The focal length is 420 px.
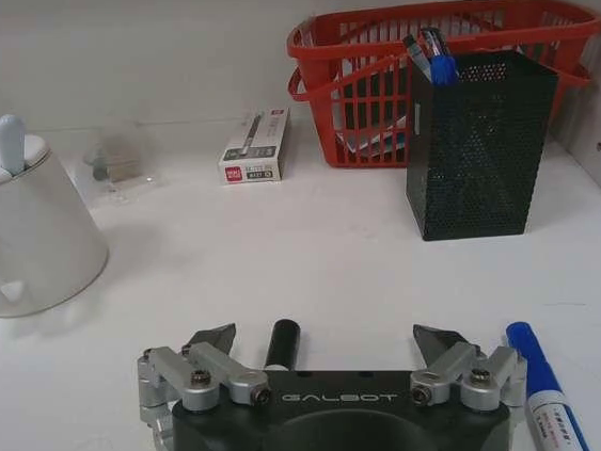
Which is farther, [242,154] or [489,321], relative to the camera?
[242,154]

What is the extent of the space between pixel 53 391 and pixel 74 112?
47.8cm

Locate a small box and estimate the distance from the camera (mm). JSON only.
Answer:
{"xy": [253, 146], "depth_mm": 420}

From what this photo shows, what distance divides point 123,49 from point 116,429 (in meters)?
0.480

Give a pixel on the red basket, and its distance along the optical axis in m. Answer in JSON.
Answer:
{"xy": [335, 55], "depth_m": 0.329}

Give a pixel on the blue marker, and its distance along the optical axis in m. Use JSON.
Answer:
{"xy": [550, 401], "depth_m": 0.174}

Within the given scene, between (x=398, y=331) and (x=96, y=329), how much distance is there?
18.7 centimetres

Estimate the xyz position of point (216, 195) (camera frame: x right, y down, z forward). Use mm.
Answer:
(-79, -28, 391)

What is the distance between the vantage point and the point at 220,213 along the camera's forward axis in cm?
36.4

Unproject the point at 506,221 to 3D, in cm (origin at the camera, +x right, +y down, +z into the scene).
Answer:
(14.3, -0.3, 28.7)

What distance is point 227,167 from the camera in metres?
0.399

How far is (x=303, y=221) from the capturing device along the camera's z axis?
0.340 m

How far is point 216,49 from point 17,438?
17.75 inches

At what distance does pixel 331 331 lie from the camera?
0.240m

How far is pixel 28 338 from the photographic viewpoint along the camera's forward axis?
0.859 feet

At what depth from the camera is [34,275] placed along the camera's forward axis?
265mm

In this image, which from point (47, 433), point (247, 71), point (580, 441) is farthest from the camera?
point (247, 71)

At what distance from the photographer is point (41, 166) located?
261 millimetres

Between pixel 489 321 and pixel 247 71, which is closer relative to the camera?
pixel 489 321

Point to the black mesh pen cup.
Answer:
(476, 142)

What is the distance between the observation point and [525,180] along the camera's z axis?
270 mm
